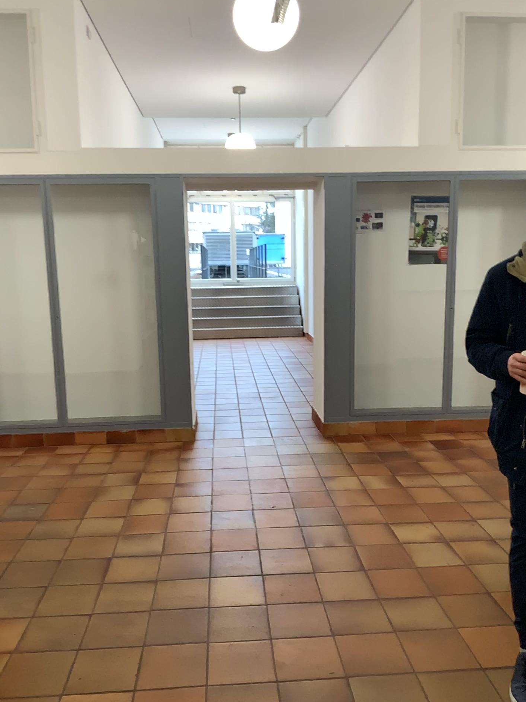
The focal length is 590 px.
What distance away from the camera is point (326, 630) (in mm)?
2424

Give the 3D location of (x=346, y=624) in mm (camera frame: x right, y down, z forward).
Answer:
(342, 1127, 2461)

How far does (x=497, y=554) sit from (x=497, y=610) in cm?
51

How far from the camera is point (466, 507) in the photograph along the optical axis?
3.57 metres

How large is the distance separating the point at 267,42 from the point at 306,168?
5.11ft

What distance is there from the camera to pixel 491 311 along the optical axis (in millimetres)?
2268

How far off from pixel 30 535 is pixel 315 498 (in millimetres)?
1688

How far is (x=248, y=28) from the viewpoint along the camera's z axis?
3270mm

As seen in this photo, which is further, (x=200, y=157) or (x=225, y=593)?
(x=200, y=157)

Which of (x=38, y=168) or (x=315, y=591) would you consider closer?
(x=315, y=591)

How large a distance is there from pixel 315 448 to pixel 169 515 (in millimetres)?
1544

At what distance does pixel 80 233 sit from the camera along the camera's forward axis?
15.9 ft

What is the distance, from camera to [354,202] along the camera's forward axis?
4.92 meters

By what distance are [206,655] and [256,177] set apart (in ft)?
12.1

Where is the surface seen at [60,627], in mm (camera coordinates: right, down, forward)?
(-834, 1140, 2461)

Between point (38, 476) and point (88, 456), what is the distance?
1.58 ft

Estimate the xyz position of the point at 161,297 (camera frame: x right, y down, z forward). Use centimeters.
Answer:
(-83, -44, 487)

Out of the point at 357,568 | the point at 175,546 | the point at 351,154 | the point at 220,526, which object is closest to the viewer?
the point at 357,568

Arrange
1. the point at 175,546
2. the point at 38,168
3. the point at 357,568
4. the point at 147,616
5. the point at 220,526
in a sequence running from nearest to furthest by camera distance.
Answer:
the point at 147,616, the point at 357,568, the point at 175,546, the point at 220,526, the point at 38,168

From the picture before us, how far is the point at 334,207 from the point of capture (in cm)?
495

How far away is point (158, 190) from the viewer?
477 centimetres

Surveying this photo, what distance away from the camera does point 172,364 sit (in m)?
4.96

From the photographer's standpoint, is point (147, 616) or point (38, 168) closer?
point (147, 616)
